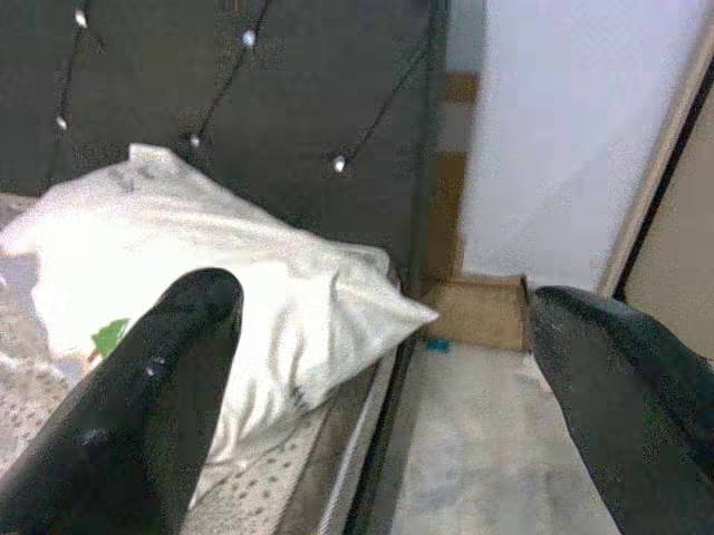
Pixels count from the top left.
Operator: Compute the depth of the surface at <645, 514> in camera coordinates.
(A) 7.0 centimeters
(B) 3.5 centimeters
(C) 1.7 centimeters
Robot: A
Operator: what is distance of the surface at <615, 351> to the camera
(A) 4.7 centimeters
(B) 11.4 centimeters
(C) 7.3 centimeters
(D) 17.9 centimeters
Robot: C
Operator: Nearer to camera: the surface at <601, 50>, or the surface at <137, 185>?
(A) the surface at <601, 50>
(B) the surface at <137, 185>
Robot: B
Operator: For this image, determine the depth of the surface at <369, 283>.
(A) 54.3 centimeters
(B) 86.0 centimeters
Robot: A
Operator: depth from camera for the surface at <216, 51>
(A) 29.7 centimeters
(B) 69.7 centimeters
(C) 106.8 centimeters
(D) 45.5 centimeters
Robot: B
